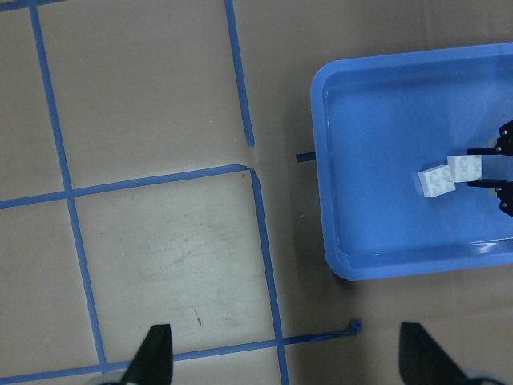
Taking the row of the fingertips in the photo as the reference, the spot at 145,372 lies below it.
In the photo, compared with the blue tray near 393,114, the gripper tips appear lower.
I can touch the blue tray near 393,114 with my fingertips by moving 6 inches to the right, 5 inches up and 13 inches forward.
